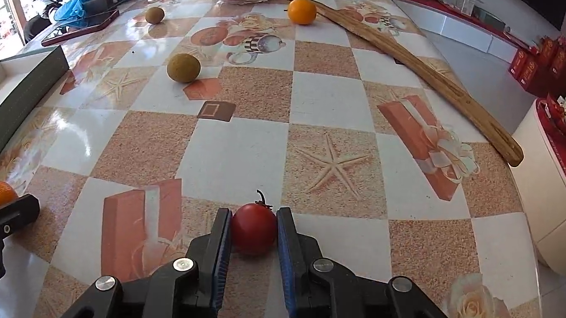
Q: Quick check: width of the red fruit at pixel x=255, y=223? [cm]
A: 2.3 centimeters.
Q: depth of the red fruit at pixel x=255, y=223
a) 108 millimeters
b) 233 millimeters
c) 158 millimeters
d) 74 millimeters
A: a) 108 millimeters
